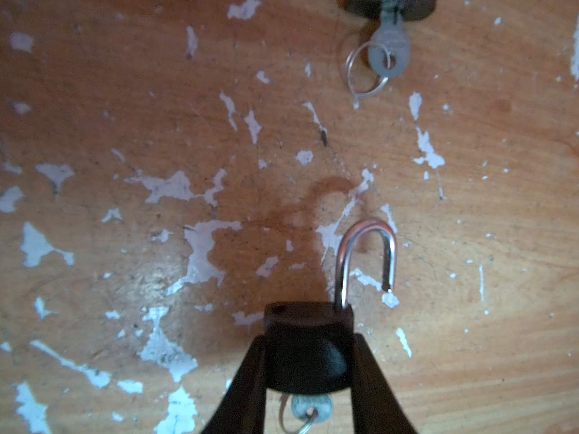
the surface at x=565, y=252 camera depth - 0.13 m
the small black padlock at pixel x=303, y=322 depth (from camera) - 0.08 m
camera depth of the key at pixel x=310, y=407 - 0.12 m
